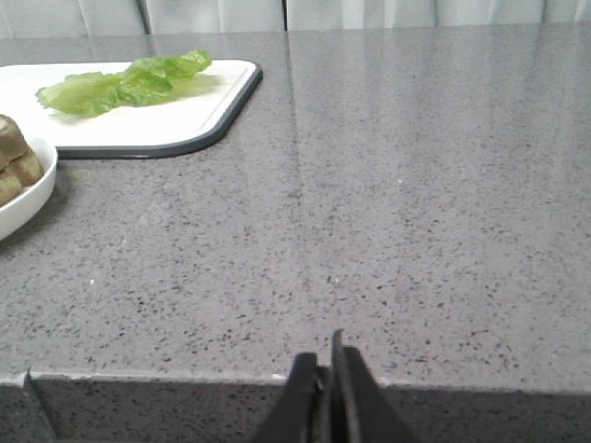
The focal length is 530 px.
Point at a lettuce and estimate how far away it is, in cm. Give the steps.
Location: (123, 85)
Edge pixels: (40, 103), (203, 71)
Apparent size = sqrt((203 - 40)**2 + (103 - 71)**2) = 166 px
Real size ~ 13.8 cm
Distance from the camera = focal length * real size / apparent size = 530 * 13.8 / 166 = 44.1 cm
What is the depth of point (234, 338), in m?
0.215
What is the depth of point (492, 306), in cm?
22.5
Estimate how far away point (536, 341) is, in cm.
20.7
